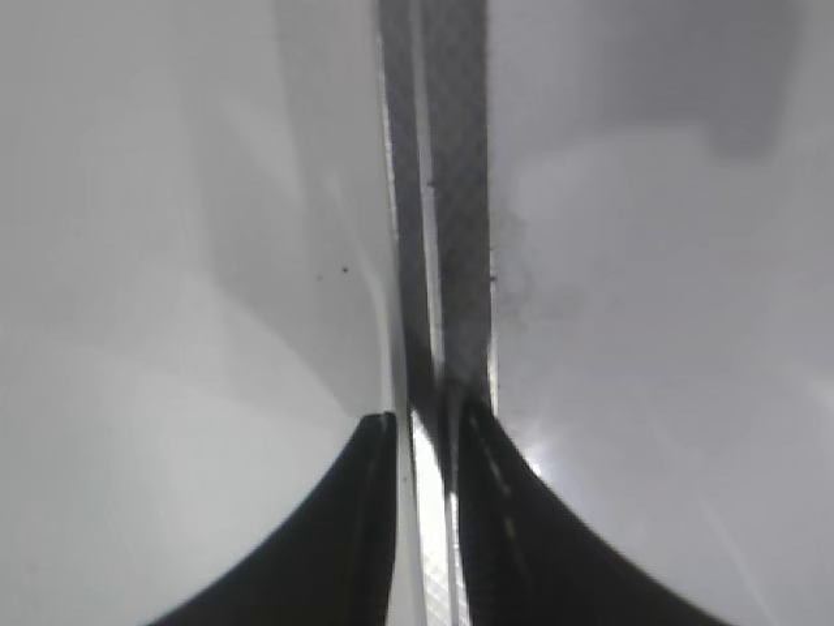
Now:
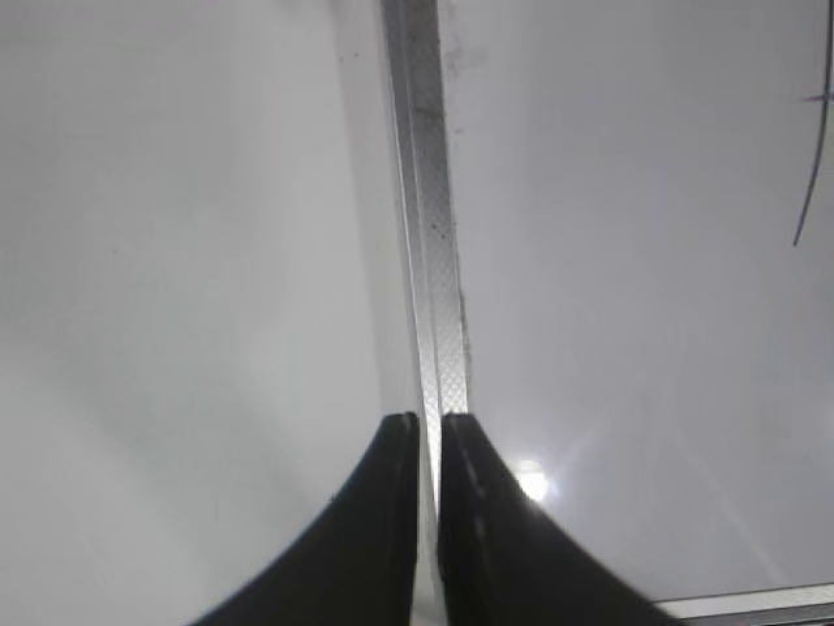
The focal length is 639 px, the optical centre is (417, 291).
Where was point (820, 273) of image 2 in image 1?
out of view
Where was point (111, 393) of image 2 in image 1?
out of view
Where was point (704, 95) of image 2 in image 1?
out of view
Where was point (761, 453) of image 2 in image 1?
out of view
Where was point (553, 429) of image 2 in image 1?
out of view
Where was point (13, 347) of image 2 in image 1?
out of view
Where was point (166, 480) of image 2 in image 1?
out of view
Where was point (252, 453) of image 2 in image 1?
out of view
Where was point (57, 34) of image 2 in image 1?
out of view
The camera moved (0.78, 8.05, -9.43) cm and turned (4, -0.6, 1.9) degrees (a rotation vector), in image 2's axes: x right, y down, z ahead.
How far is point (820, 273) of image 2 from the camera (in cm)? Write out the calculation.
Match in image 1: out of view, so can't triangulate
Estimated depth ≈ 23.4 cm
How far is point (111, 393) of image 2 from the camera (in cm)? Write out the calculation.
Match in image 1: out of view, so can't triangulate
Estimated depth ≈ 24.2 cm
